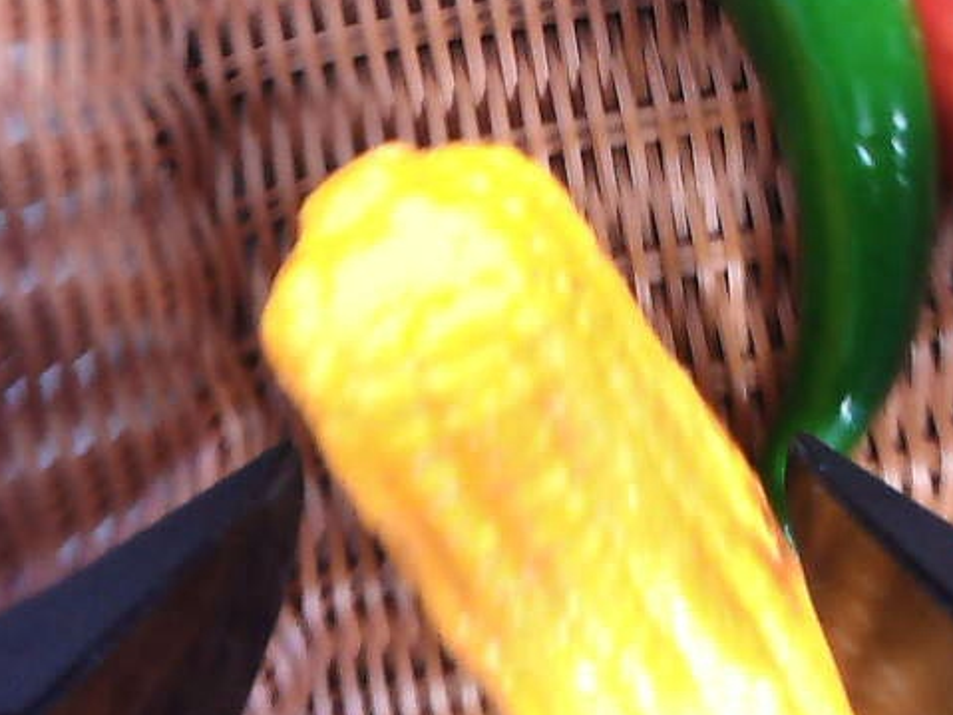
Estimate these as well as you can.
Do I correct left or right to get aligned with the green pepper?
Right
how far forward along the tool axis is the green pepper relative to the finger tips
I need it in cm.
2.7 cm
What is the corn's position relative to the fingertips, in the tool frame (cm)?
Left 0.1 cm; up 1.0 cm; back 1.3 cm
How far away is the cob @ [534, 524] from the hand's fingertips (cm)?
1.5 cm
